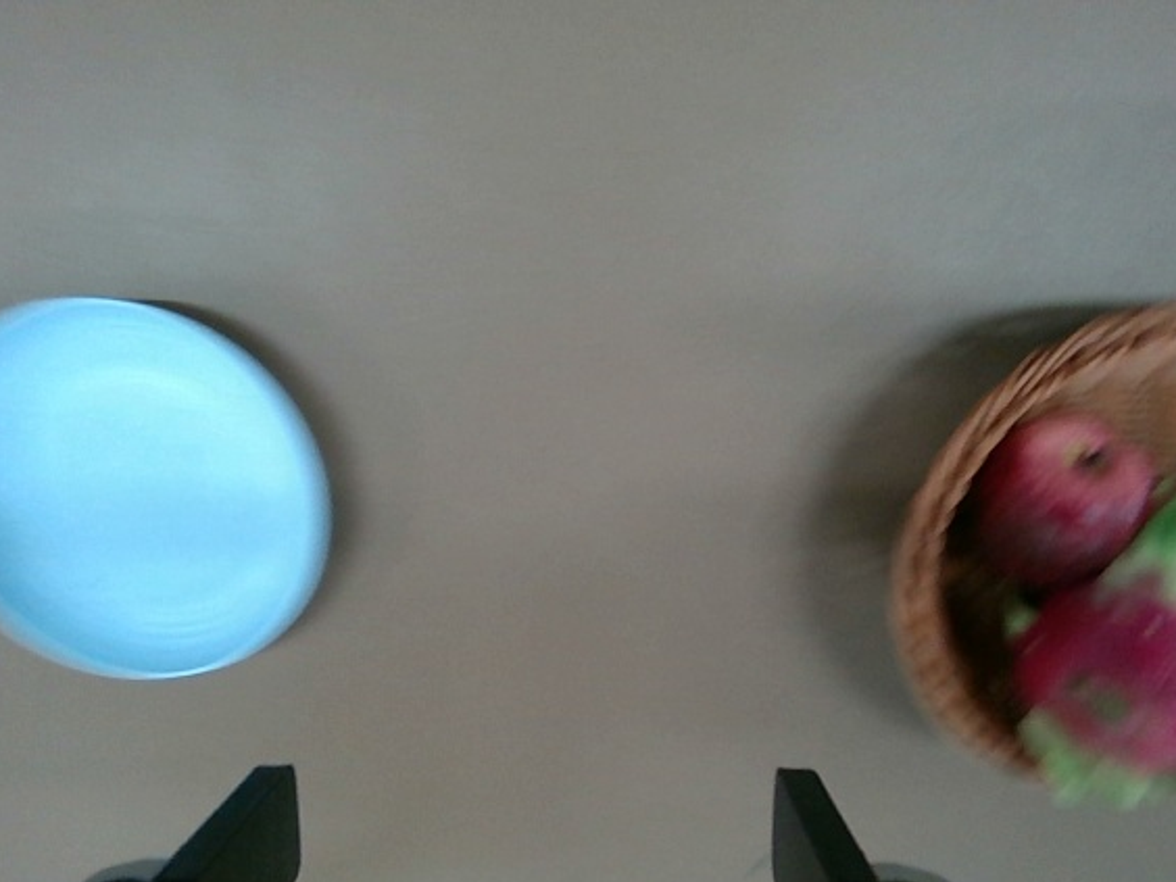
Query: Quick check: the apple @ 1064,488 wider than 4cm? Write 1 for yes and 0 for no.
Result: 1
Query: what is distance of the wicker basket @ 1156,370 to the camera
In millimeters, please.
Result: 379mm from the camera.
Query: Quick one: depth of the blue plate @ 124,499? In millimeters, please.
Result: Roughly 420mm.
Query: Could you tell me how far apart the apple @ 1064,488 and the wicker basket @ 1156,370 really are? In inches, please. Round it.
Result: Best guess: 4in.
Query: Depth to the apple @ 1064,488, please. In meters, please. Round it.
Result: It's 0.35m away.
